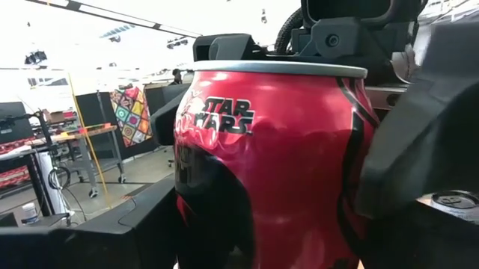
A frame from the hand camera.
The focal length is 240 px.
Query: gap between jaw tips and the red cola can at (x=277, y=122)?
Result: 54 millimeters
